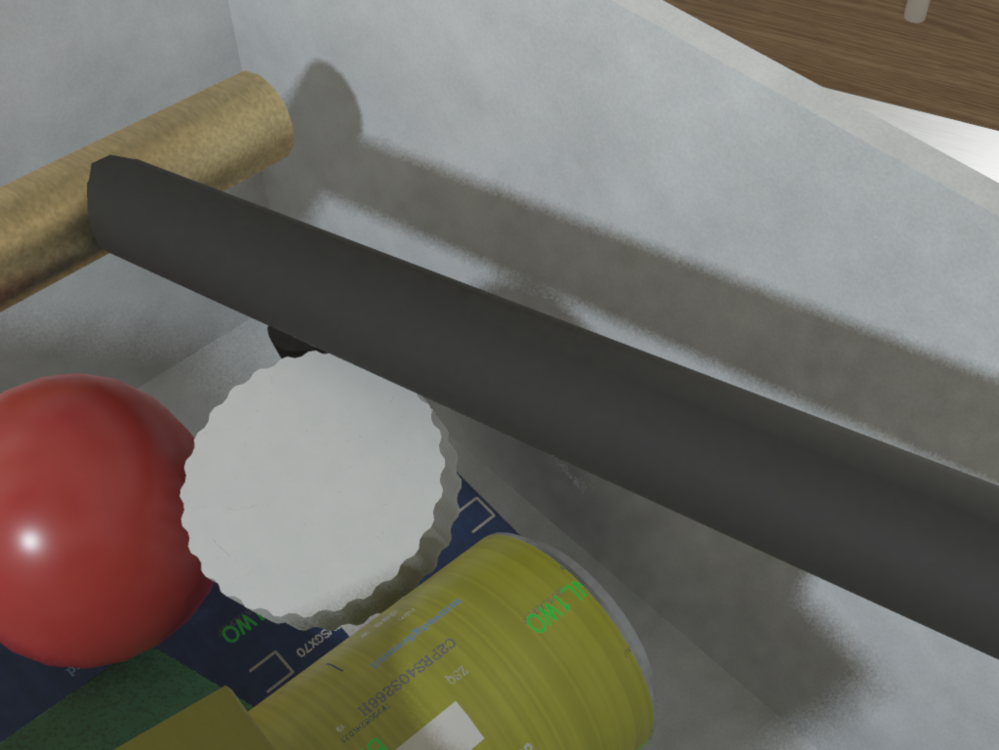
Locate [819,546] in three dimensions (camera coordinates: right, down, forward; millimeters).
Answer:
(51, 27, 206)

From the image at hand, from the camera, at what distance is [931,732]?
13.65 inches

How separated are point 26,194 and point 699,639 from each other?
245 mm

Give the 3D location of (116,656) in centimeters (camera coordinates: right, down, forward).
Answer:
(-8.7, 6.4, 29.6)

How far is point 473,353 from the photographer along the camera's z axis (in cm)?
24.7

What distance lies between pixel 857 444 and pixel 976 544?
2.6 cm

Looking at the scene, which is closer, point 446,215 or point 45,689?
point 45,689

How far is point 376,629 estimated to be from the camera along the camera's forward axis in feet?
0.805

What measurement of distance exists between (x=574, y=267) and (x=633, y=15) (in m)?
0.088

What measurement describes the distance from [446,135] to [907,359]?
0.153m

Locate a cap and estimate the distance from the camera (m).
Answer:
(320, 492), 0.277 m

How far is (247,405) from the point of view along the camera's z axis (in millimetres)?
289

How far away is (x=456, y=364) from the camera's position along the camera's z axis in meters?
0.249

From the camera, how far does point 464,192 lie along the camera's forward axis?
379mm

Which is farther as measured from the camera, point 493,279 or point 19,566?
point 493,279

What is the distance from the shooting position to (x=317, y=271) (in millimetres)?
274

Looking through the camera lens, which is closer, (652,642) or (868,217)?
(868,217)

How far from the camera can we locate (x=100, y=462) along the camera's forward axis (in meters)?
0.280
